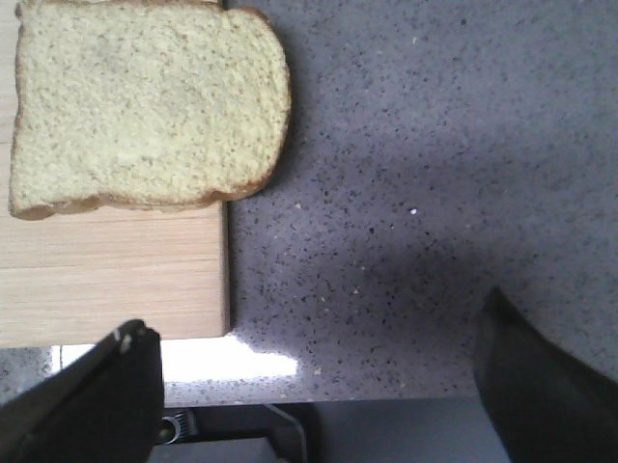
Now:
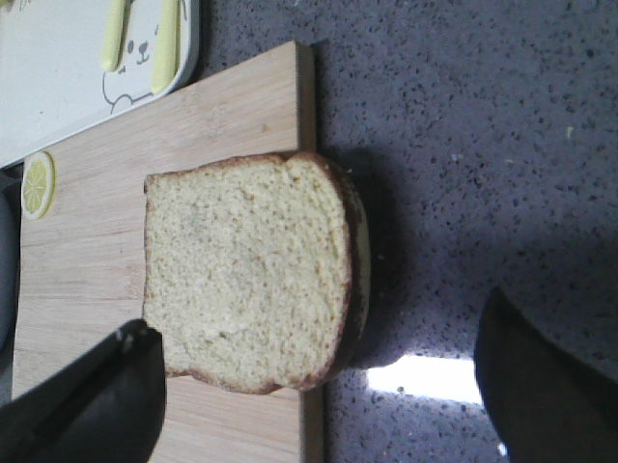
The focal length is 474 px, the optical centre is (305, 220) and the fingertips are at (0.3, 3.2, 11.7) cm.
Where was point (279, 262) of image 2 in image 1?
[219, 93]
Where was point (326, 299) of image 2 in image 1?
[268, 122]
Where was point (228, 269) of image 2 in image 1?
[155, 98]
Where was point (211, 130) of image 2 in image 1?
out of view
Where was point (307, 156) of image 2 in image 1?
[250, 10]
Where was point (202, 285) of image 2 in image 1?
[116, 113]
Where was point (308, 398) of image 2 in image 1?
[224, 217]
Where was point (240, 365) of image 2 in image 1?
[173, 181]
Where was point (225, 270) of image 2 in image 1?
[151, 99]
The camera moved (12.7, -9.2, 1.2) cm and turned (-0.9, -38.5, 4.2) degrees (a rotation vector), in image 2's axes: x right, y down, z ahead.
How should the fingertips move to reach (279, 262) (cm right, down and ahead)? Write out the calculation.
Match in image 1: (219, 93)
Lens distortion: small
Corrected for the turn = (219, 93) rotated by (0.9, 38.5, -4.2) degrees = (548, 65)
Disparity in x = 548 - 279 = 269 px
Pixels from centre = 548 - 305 = 243 px
Depth = (focal length × move right - pixels from centre × move ahead) / disparity = (474 × 12.7 - 243 × 1.2) / 269 = (6019.8 - 291.6) / 269 = 5728.2 / 269 = 21.3 cm
Right of the camera = (x - centre x) × depth / focal length = (279 - 305) × 21.3 / 474 = -1.2 cm
Down from the camera = (y - centre y) × depth / focal length = (262 - 220) × 21.3 / 474 = 1.9 cm
Offset = (right, down, depth) - fingertips = (-1.2, 1.9, 21.3) - (0.3, 3.2, 11.7) = (-1.5, -1.3, 9.6) cm
Is that point where the fingertips would close? no
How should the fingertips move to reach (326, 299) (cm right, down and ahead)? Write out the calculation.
Match in image 1: (268, 122)
Lens distortion: small
Corrected for the turn = (268, 122) rotated by (0.9, 38.5, -4.2) degrees = (615, 84)
Disparity in x = 615 - 326 = 289 px
Pixels from centre = 615 - 305 = 310 px
Depth = (focal length × move right - pixels from centre × move ahead) / disparity = (474 × 12.7 - 310 × 1.2) / 289 = (6019.8 - 372) / 289 = 5647.8 / 289 = 19.5 cm
Right of the camera = (x - centre x) × depth / focal length = (326 - 305) × 19.5 / 474 = 0.9 cm
Down from the camera = (y - centre y) × depth / focal length = (299 - 220) × 19.5 / 474 = 3.2 cm
Offset = (right, down, depth) - fingertips = (0.9, 3.2, 19.5) - (0.3, 3.2, 11.7) = (0.6, 0.0, 7.8) cm
Is that point where the fingertips would close? no
